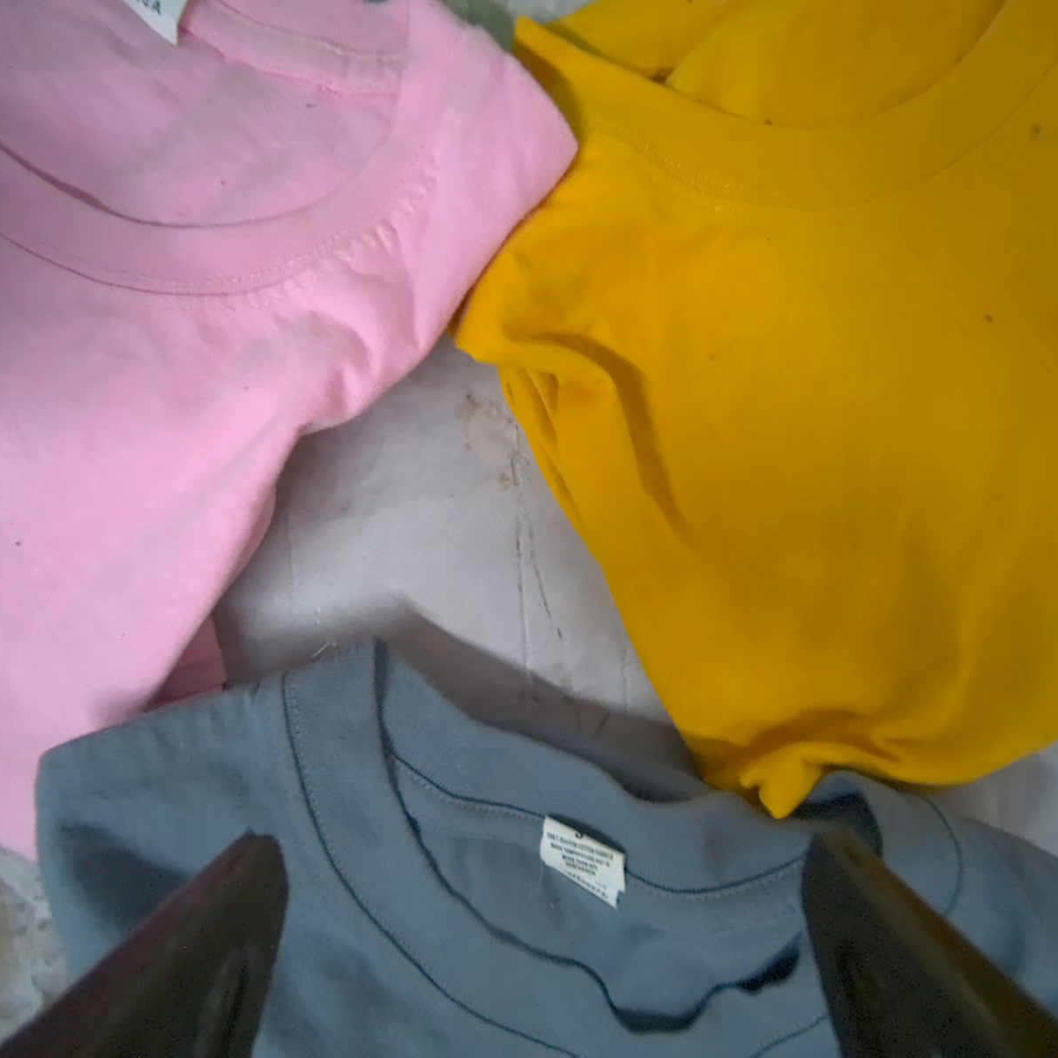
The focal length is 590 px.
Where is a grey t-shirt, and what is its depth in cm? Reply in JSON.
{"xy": [445, 949], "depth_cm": 18.1}
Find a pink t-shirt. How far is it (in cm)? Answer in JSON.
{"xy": [86, 255], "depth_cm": 16.0}
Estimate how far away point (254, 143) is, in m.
0.163
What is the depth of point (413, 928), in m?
0.178
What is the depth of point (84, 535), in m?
0.163
